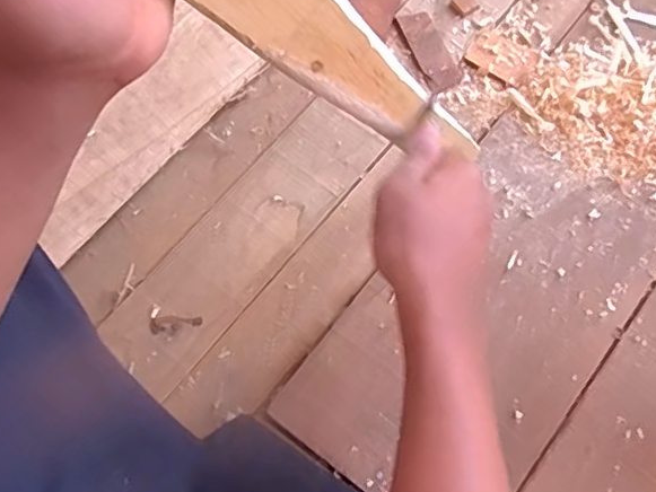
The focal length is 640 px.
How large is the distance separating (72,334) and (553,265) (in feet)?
1.251

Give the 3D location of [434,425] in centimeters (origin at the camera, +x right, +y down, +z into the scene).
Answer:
(5.5, 9.1, 32.6)

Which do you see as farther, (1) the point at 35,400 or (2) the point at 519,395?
(2) the point at 519,395

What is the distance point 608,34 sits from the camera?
0.604m

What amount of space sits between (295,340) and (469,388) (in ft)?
0.803

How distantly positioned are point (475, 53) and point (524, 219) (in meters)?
0.178

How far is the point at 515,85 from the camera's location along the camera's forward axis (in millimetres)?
596

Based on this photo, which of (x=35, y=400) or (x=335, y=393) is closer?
(x=35, y=400)

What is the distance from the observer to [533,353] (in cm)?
53.1

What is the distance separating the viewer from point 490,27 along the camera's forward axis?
621 mm

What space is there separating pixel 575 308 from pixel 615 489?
0.144m

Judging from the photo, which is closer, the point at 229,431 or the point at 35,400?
the point at 35,400

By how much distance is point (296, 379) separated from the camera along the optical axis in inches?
21.12

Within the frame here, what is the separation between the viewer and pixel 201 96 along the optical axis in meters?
0.585

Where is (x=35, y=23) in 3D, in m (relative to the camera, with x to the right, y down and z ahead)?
(-0.083, -0.064, 0.186)

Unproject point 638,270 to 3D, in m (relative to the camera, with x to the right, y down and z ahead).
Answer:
(0.273, 0.021, 0.541)

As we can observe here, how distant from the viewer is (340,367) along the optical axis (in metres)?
0.537

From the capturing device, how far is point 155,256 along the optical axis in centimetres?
58.1

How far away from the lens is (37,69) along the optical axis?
0.204m

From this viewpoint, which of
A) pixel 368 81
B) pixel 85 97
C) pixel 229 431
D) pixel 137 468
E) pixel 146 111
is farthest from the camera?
pixel 146 111

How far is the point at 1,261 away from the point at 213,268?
305mm

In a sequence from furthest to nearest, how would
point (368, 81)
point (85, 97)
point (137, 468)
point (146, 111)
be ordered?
point (146, 111), point (137, 468), point (368, 81), point (85, 97)

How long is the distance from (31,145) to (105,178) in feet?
1.123
